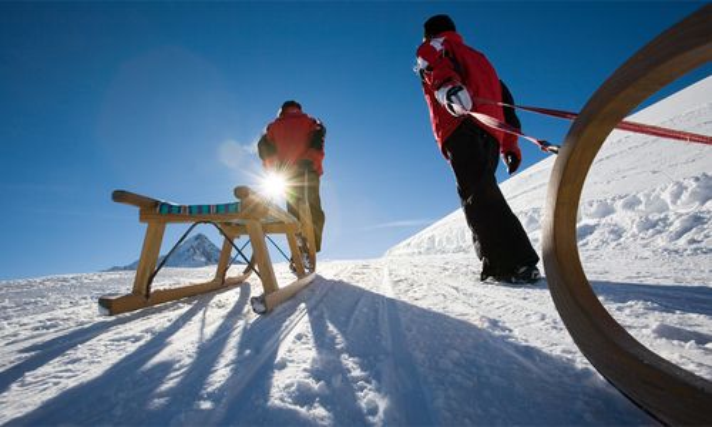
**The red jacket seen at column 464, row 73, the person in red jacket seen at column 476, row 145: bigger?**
The person in red jacket.

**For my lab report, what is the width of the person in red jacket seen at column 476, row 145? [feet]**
Around 1.5 ft.

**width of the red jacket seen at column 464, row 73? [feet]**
Around 1.5 ft.

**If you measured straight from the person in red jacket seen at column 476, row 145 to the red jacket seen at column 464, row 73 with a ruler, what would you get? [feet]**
Around 1.5 ft.

